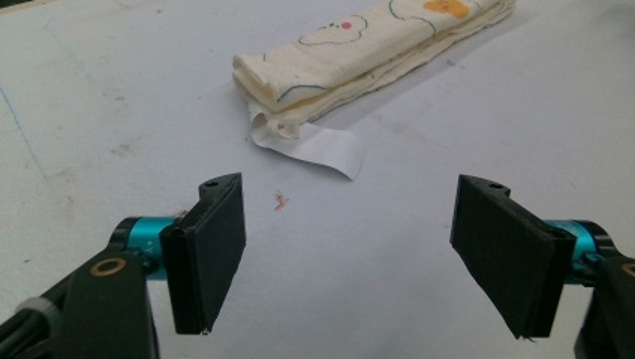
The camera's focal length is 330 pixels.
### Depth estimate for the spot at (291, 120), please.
19.8 centimeters.

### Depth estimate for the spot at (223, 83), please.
24.6 centimeters.

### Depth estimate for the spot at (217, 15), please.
31.7 centimeters.

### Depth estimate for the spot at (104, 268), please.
6.5 centimeters.

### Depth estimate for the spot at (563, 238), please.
6.6 centimeters.

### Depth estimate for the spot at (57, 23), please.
30.6 centimeters.

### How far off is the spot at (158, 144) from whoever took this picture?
20.3 centimeters.

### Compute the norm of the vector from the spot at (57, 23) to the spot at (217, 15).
14.9 centimeters.

